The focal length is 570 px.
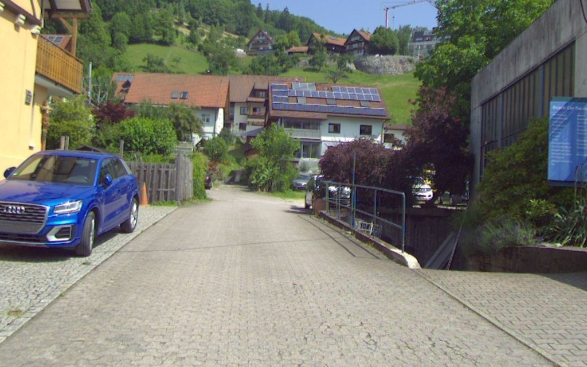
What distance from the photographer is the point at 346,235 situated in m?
12.3

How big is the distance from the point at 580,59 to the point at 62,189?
10.3 m

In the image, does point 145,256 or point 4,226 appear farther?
point 145,256

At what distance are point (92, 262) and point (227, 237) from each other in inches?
147

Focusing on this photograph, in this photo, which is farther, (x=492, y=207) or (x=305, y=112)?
(x=305, y=112)

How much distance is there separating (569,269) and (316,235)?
184 inches

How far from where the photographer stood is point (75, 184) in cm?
857

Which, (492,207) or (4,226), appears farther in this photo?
(492,207)

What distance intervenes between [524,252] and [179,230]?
6640 millimetres

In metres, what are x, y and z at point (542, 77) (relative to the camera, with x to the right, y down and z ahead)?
(6.01, -2.50, 14.43)

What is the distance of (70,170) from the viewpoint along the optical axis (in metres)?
10.8

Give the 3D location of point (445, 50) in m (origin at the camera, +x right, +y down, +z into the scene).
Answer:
(12.00, -10.27, 46.67)

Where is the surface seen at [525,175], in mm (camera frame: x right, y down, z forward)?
(4628, -172, 11962)

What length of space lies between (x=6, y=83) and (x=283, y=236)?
643 cm

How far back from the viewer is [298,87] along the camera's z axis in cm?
7524

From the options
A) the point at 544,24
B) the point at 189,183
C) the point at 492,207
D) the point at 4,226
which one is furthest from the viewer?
the point at 189,183

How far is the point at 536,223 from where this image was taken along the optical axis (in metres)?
12.4

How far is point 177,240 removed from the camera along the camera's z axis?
10526 millimetres

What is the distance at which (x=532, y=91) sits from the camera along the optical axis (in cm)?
1521

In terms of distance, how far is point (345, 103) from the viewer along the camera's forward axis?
7318 cm

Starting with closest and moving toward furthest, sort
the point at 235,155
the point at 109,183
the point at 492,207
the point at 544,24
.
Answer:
1. the point at 109,183
2. the point at 492,207
3. the point at 544,24
4. the point at 235,155

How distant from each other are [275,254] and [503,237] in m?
4.43

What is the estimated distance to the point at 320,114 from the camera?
231ft
